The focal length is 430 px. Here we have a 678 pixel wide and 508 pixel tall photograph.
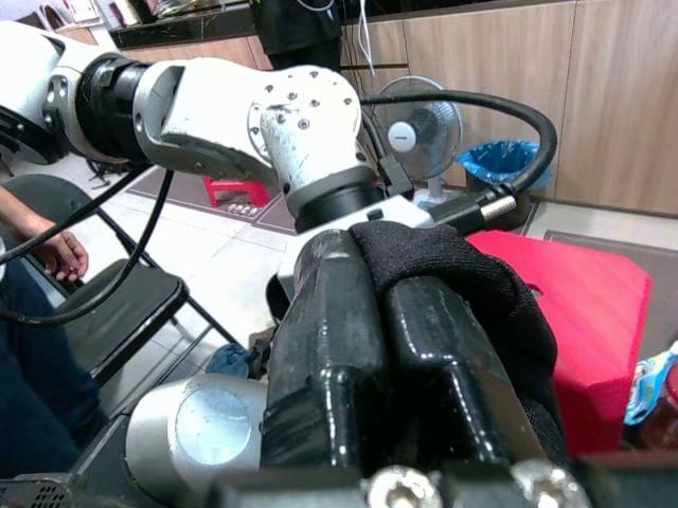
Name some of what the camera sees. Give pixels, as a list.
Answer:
- person [53,249]

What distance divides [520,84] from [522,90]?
20mm

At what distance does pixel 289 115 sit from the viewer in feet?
0.651

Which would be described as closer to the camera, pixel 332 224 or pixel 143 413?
pixel 332 224

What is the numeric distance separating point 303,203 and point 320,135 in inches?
1.26

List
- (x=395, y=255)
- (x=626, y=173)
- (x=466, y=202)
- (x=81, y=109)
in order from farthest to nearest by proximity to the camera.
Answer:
(x=626, y=173) → (x=81, y=109) → (x=466, y=202) → (x=395, y=255)

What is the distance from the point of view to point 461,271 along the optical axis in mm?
74

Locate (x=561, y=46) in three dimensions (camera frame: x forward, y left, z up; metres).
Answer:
(1.082, -0.564, 0.514)

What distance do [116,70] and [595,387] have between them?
54.9 cm

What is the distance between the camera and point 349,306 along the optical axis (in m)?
0.063

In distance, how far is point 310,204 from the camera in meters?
0.188

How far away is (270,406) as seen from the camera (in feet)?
0.221

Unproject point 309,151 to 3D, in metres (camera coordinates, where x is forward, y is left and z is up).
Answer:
(0.193, 0.014, 0.043)

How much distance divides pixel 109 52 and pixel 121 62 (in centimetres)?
1.8

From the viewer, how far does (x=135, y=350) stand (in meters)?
1.000

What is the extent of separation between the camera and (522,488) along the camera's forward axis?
54 millimetres

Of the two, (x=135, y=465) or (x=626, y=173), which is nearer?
(x=135, y=465)

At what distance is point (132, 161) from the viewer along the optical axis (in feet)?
0.837
